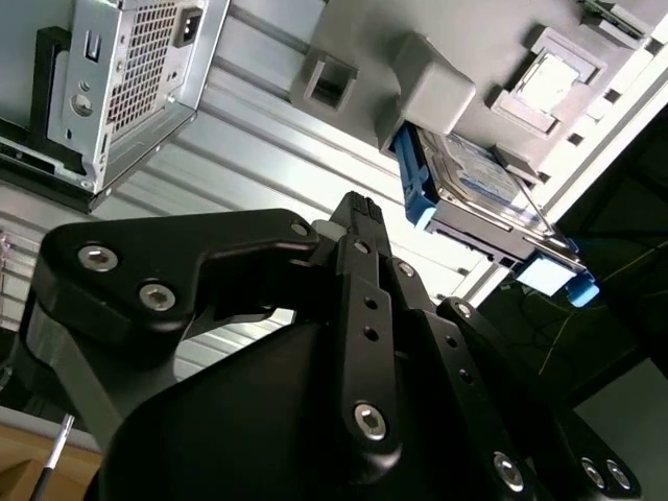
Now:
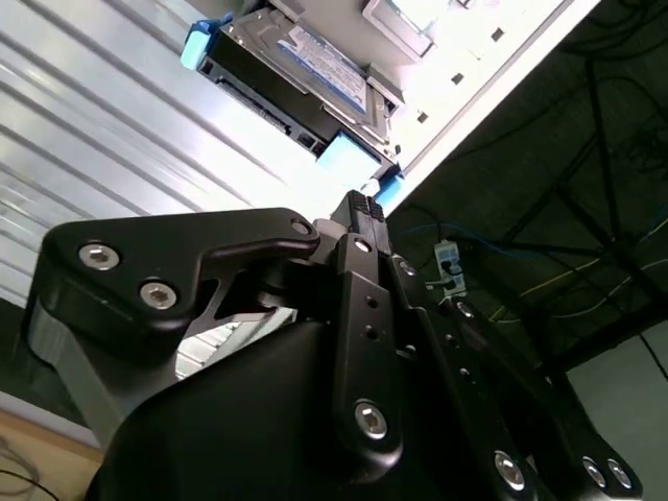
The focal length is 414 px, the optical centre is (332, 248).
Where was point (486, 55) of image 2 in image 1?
[605, 116]
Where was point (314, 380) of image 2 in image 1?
on the gripper
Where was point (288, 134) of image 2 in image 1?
[492, 259]
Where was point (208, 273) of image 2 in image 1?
on the gripper
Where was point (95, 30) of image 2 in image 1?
[247, 160]
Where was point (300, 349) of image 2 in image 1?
on the gripper
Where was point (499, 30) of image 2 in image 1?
[616, 93]
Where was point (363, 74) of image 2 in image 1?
[498, 161]
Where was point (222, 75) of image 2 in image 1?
[438, 227]
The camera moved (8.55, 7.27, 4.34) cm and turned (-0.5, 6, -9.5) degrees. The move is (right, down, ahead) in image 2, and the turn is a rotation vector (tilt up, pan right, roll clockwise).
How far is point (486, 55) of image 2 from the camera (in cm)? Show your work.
In image 1: (605, 116)
Lens distortion: small
Corrected for the turn = (605, 116) rotated by (0.5, -6, 9.5) degrees = (564, 161)
Shift in y = 161 - 55 = 106 px
Pixels from centre = 161 - 248 = -87 px
Depth = (focal length × move down - pixels from centre × move ahead) / shift = (414 × 7.27 - (-87) × 4.34) / 106 = (3009.78 - (-377.58)) / 106 = 3387.36 / 106 = 32.0 cm
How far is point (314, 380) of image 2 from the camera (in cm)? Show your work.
In image 1: it moves with the camera, so can't triangulate
Depth ≈ 7.7 cm
